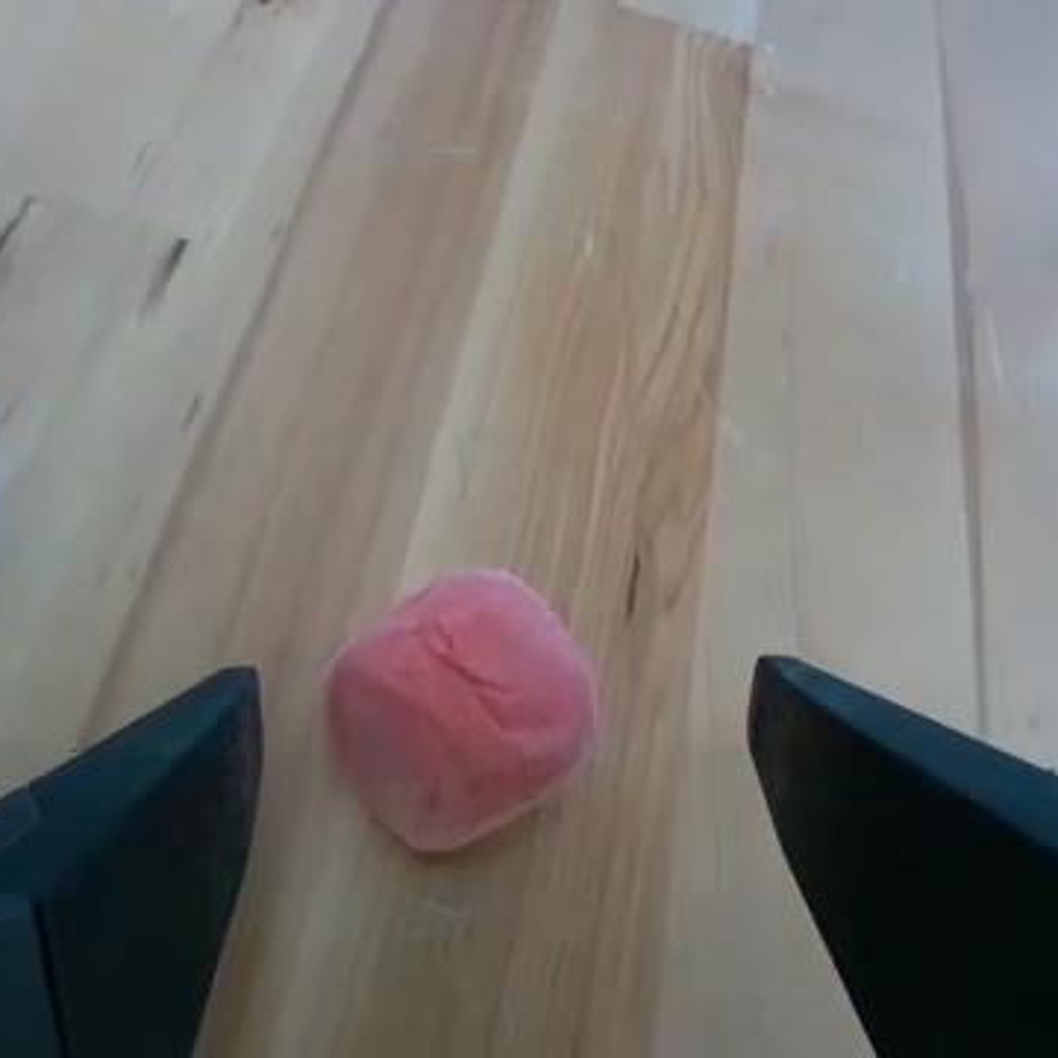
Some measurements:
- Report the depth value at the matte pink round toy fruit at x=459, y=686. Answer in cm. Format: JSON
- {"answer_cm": 10.7}
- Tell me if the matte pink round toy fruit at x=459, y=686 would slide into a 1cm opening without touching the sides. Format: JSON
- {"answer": false}
